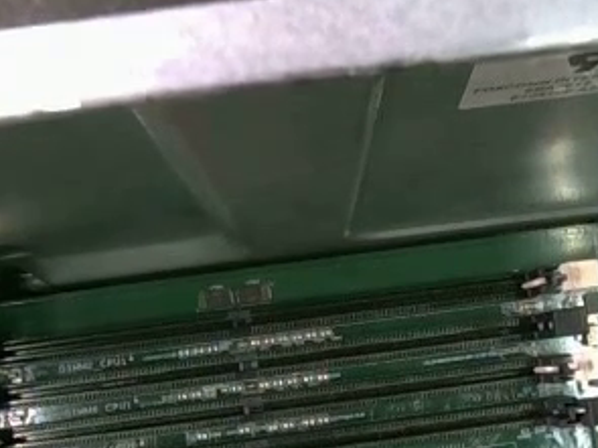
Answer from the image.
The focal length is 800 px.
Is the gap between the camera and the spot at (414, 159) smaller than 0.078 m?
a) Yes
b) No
b
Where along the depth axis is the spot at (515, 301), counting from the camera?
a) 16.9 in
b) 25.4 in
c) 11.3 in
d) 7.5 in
d
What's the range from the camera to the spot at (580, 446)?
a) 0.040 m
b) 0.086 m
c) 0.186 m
c
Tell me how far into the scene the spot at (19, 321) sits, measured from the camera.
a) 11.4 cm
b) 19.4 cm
b
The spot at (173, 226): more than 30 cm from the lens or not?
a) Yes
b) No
b
